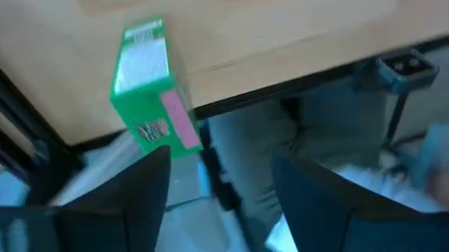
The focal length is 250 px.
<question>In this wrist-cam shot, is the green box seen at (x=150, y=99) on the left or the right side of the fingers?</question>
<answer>left</answer>
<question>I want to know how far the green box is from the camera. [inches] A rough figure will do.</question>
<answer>6</answer>
